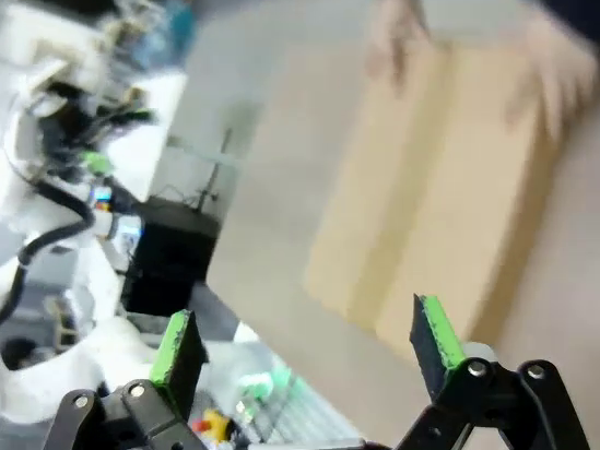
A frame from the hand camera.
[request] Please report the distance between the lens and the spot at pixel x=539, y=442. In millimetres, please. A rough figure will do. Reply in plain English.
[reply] From the viewpoint of this photo, the spot at pixel x=539, y=442 is 71 mm away.
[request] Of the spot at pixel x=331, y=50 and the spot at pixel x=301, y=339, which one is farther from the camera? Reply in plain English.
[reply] Of the two, the spot at pixel x=301, y=339 and the spot at pixel x=331, y=50, the farther is the spot at pixel x=331, y=50.
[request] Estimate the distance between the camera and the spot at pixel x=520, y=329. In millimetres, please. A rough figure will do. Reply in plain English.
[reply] The spot at pixel x=520, y=329 appears at a camera distance of 401 mm.
